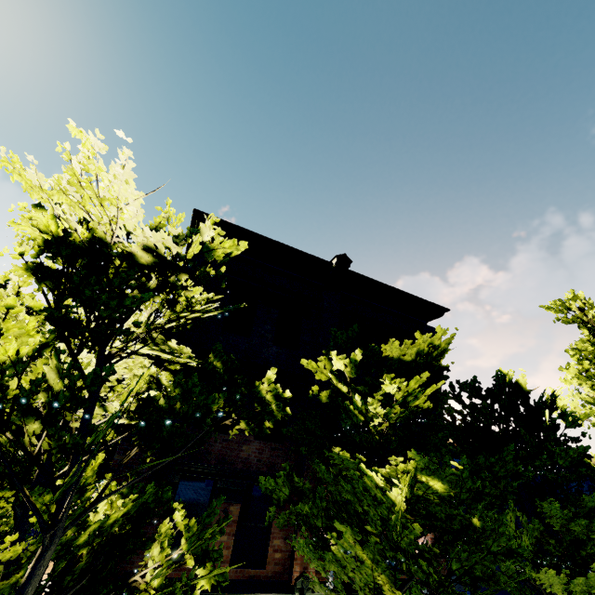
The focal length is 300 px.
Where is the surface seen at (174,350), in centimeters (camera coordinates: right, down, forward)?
(-320, 136, 773)

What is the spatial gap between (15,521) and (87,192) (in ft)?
17.3

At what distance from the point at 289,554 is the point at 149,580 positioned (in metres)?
5.72

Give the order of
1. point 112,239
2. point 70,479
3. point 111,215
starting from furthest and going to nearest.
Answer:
point 112,239, point 111,215, point 70,479

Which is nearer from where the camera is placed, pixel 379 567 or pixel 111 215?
pixel 111 215

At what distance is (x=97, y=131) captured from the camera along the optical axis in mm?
3197

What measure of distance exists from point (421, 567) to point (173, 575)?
5922 millimetres

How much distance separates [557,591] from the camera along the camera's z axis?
22.1 ft

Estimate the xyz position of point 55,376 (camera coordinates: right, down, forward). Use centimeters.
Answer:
(-265, 87, 326)

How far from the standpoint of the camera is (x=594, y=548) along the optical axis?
7094mm

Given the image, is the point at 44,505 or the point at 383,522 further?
the point at 383,522

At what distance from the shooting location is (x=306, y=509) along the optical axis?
21.0ft

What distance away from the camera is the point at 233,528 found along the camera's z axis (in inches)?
313

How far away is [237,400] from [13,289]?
10.6 meters

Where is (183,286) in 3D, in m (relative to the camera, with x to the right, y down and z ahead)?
(-2.26, -0.21, 5.90)

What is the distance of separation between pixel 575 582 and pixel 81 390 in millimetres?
10642

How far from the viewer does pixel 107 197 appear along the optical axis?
3.68 m

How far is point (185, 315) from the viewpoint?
252 inches

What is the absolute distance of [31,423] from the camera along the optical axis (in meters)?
3.27

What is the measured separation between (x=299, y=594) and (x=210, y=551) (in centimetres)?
579

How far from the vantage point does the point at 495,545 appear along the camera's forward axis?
18.0 feet

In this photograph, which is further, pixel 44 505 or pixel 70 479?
pixel 44 505

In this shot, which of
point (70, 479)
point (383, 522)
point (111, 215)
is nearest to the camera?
point (70, 479)
